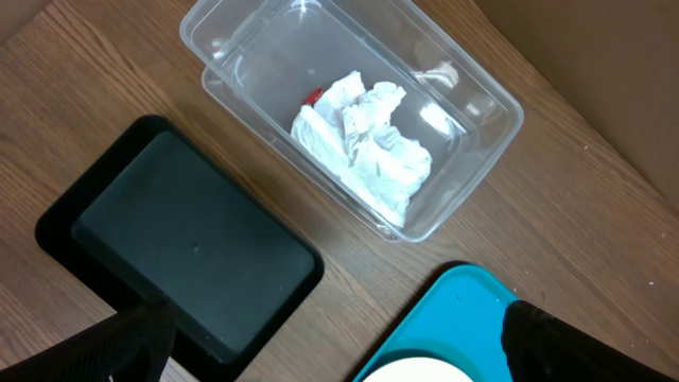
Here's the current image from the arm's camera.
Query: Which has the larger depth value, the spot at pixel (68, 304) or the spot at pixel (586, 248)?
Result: the spot at pixel (586, 248)
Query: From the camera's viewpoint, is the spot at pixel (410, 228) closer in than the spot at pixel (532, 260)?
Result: yes
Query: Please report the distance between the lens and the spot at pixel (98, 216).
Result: 397 millimeters
